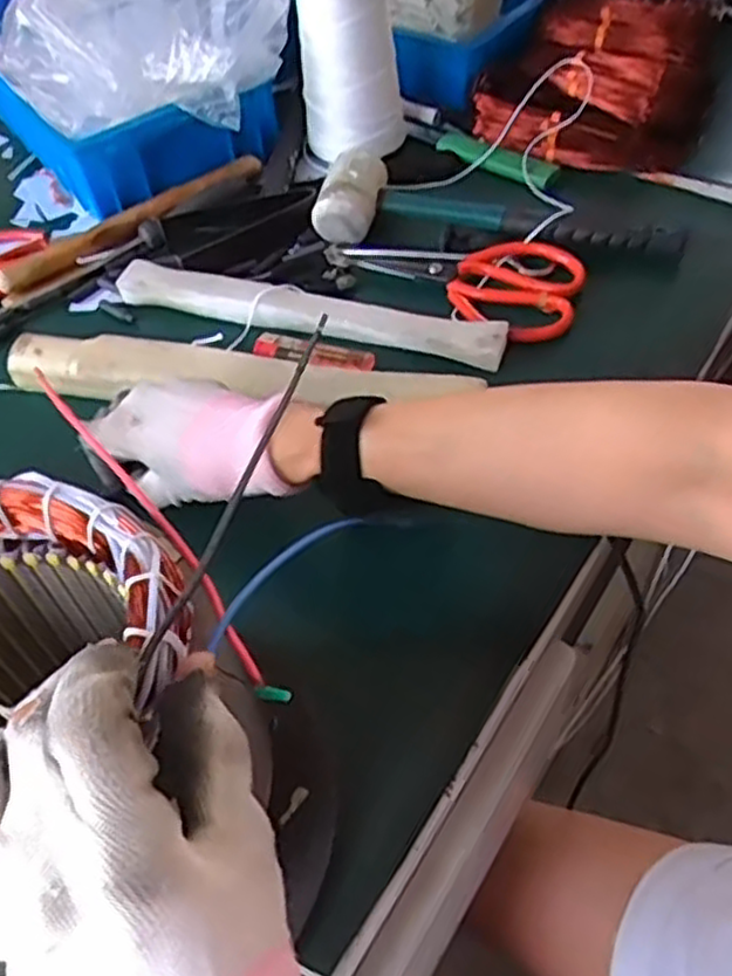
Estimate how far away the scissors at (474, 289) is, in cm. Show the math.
Edges: (346, 257), (578, 258)
Physical size parallel to the image plane ≈ 17.9 cm
Size in pixels = sqrt((578 - 346)^2 + (258 - 257)^2) = 232 px
Focal length ≈ 820 px
Depth = focal length * physical size / size in pixels = 820 * 17.9 / 232 = 63.3 cm
